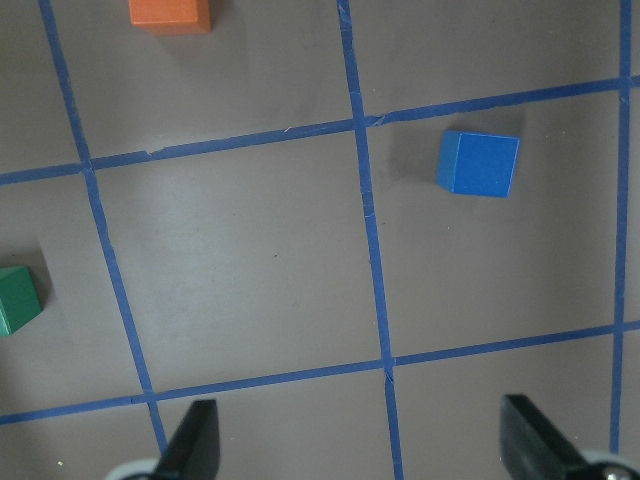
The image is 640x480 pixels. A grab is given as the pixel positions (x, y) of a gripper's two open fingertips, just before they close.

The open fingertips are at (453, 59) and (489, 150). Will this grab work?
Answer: No

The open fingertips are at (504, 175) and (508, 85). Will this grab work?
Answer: No

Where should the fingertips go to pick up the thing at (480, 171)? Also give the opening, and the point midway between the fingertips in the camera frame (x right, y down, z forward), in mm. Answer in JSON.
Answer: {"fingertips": [[456, 117], [489, 203]], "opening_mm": 82, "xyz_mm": [130, -68, 401]}

